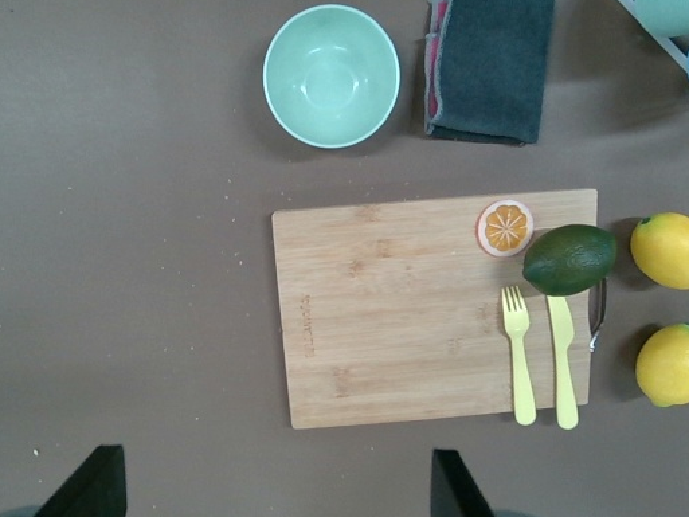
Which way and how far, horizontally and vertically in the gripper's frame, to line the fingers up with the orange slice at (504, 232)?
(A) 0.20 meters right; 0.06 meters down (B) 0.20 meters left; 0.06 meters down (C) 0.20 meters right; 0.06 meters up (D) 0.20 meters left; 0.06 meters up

(C) 0.20 meters right; 0.06 meters up

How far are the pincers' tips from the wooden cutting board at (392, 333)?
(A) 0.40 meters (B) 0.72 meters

(A) 0.40 meters

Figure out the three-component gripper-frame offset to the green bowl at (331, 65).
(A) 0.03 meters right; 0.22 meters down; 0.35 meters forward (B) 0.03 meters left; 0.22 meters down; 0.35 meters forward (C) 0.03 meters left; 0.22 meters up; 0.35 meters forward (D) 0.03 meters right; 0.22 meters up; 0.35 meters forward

(D) 0.03 meters right; 0.22 meters up; 0.35 meters forward

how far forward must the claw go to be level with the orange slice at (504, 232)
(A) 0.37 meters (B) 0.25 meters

(A) 0.37 meters

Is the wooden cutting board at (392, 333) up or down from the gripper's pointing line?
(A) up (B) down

(B) down

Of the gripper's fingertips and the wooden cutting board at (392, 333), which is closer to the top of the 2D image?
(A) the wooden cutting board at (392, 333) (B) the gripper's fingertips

(A) the wooden cutting board at (392, 333)

